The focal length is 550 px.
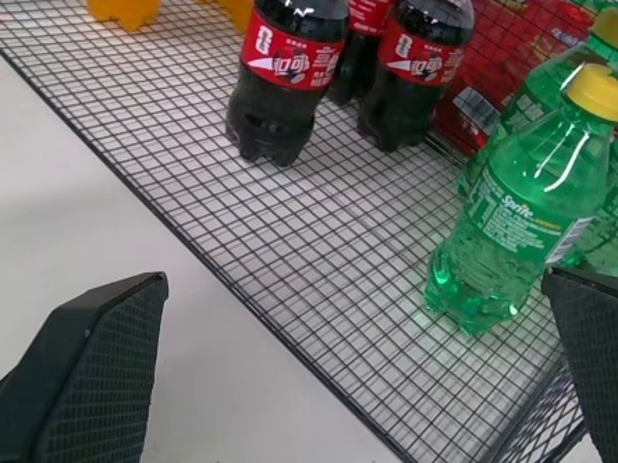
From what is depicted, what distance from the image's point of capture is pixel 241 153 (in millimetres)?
379

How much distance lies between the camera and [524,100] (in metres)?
0.378

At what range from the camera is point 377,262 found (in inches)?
14.47

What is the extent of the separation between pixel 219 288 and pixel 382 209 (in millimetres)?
159

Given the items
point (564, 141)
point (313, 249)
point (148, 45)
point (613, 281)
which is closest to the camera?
point (613, 281)

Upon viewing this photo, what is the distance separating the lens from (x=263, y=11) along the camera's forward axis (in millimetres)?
337

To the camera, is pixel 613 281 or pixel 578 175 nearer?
pixel 613 281

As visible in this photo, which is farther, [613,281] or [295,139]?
[295,139]

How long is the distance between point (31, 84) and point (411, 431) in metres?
0.334

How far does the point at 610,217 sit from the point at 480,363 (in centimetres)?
13.3

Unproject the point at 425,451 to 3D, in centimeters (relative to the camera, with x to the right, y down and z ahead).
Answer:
(5.8, 11.0, 26.8)

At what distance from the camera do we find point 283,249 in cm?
34.3

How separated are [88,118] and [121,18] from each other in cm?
12.0

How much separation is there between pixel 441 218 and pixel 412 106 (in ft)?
0.291

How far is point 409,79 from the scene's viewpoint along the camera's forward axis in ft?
1.342

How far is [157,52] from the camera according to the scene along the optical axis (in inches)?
18.41

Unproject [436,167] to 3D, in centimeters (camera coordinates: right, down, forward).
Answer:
(10.8, -5.4, 47.3)

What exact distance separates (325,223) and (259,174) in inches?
2.34

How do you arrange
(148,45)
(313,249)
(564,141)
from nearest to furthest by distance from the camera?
(564,141) < (313,249) < (148,45)

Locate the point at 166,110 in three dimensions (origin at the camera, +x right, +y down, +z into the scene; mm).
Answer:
(-106, -90, 412)

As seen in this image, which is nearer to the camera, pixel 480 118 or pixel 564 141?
pixel 564 141

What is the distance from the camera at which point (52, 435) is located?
5.9 centimetres

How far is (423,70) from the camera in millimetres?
405
